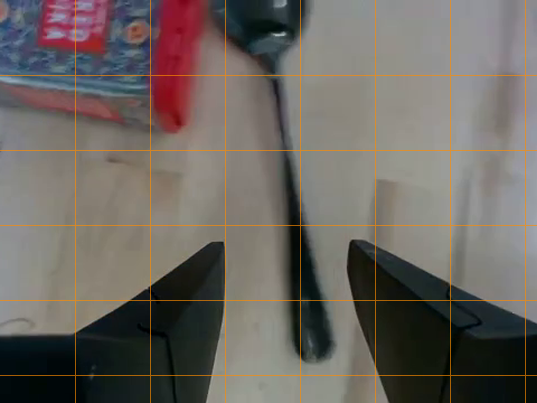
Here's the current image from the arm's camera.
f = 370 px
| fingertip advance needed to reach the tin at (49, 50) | 2.9 cm. |
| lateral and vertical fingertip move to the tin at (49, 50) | Left 7.8 cm, up 6.0 cm. |
